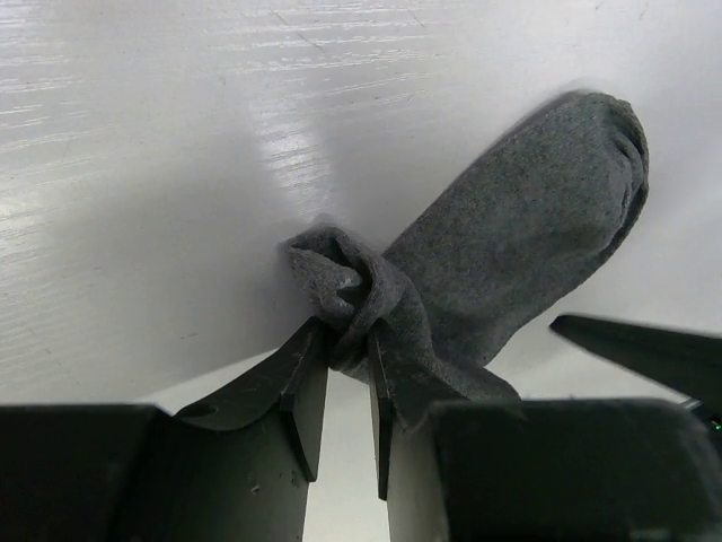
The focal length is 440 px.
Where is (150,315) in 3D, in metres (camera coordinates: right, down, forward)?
(-0.060, 0.011, 0.123)

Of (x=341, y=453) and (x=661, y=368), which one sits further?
(x=341, y=453)

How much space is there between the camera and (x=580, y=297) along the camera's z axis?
21.2 cm

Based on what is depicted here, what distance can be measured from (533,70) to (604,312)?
0.475 ft

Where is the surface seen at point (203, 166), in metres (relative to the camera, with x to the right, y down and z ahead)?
(-0.040, -0.027, 0.108)

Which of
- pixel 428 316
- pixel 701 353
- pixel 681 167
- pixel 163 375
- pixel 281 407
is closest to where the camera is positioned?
pixel 281 407

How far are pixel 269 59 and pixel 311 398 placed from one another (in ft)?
0.261

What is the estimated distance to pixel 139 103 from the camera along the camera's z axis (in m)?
0.096

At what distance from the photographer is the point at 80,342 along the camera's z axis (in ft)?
0.388

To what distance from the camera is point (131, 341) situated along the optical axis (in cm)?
12.4

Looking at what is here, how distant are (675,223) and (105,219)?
240 millimetres

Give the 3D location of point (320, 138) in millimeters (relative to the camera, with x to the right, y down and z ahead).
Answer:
(-12, -37, 117)

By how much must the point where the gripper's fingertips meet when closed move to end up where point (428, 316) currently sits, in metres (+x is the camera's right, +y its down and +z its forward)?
(0.030, -0.002, 0.016)

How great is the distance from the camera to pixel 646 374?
135 mm

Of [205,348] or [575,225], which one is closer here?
[205,348]

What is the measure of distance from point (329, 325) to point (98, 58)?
0.091m

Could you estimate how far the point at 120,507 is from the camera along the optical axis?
0.099ft

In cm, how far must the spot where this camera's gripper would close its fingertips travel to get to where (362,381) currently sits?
2.8

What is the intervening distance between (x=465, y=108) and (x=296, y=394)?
97 mm

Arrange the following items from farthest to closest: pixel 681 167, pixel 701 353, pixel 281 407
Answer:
pixel 681 167 → pixel 701 353 → pixel 281 407

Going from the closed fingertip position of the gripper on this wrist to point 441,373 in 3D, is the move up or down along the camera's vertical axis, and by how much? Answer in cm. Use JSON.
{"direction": "down", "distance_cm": 2.0}

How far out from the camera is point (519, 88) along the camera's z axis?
13.6 cm

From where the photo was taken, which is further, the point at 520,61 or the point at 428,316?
the point at 428,316

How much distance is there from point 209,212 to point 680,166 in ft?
0.646

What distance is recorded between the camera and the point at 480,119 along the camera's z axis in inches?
5.33

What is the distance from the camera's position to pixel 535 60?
0.435 feet

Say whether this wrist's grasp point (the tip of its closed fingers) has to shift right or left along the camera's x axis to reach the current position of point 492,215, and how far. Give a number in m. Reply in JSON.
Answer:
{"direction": "right", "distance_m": 0.050}
